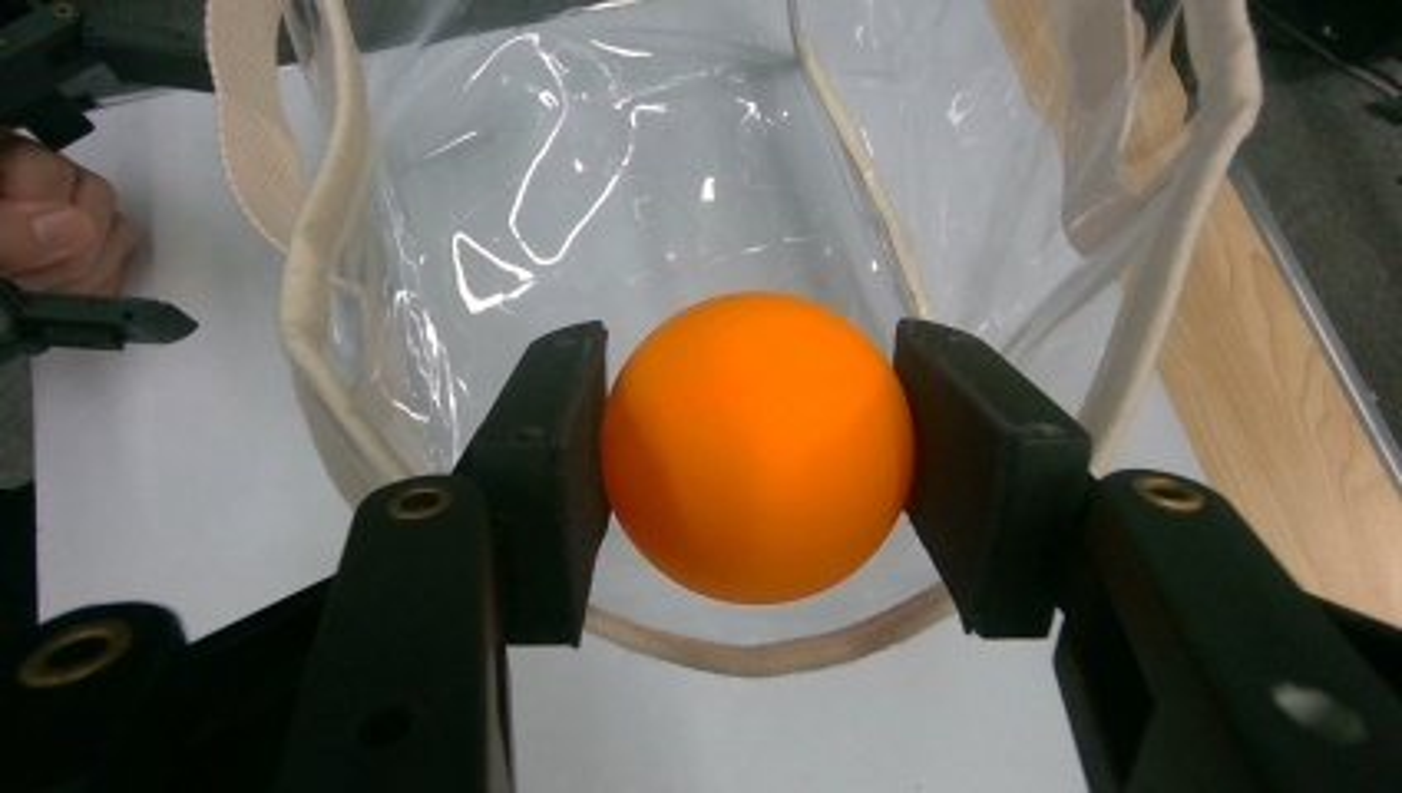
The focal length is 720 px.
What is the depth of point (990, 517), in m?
0.079
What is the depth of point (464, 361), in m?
0.328
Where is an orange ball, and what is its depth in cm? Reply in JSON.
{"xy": [755, 444], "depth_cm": 8.8}
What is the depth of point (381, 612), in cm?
5.9
